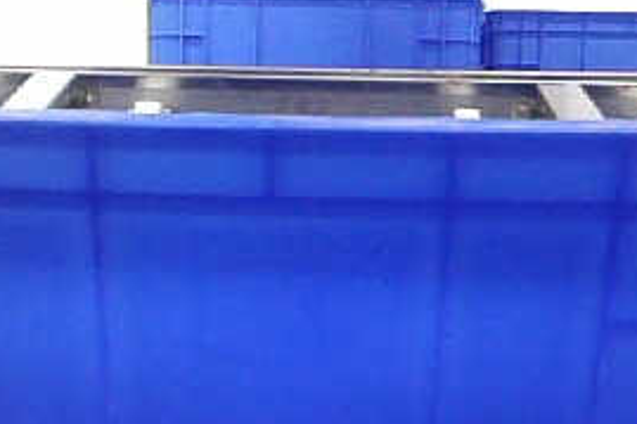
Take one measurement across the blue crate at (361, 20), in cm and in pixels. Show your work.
Physical size ≈ 42.4 cm
Edge pixels: (149, 16), (478, 22)
Size in the image = √((478 − 149)² + (22 − 16)²) = 329 px
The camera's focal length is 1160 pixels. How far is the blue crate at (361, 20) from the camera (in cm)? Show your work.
Depth = focal length × physical size / size in the image = 1160 × 42.4 / 329 = 149.5 cm
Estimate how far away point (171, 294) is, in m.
0.475
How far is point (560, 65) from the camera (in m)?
1.847
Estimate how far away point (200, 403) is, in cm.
49.4
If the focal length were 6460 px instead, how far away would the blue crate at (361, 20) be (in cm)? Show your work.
Depth = focal length × physical size / size in the image = 6460 × 42.4 / 329 = 832.5 cm
